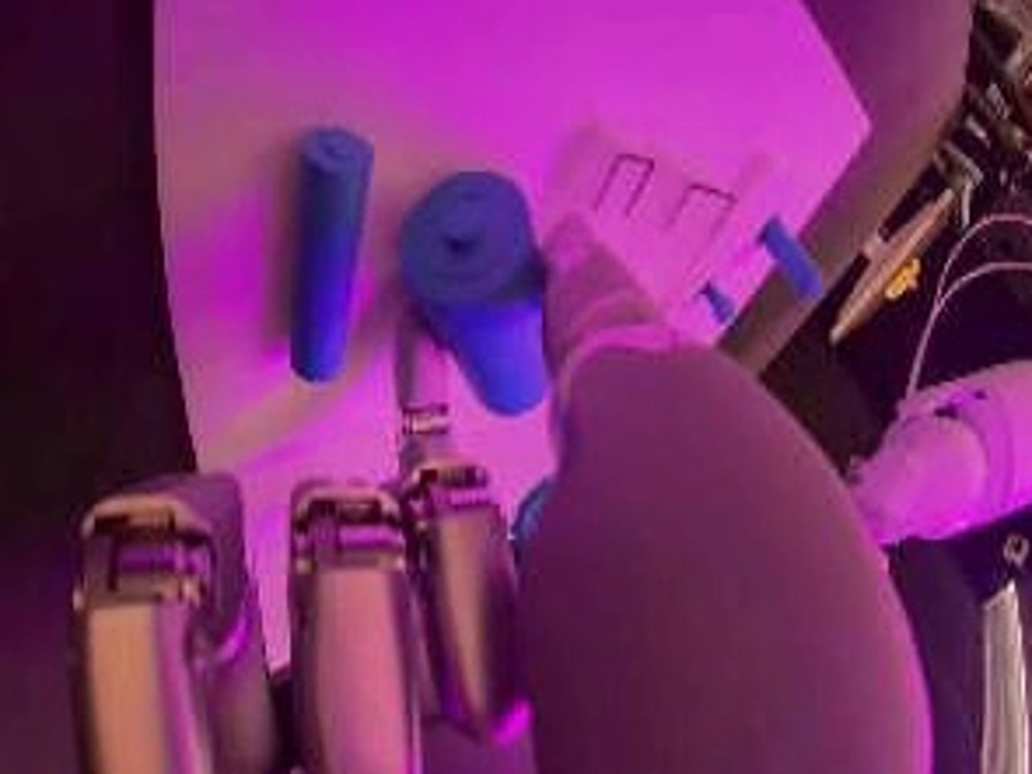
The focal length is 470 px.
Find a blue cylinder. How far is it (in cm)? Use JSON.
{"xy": [327, 246], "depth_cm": 8.5}
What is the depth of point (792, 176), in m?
0.239
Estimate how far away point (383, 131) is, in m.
0.092
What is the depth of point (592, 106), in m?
0.123
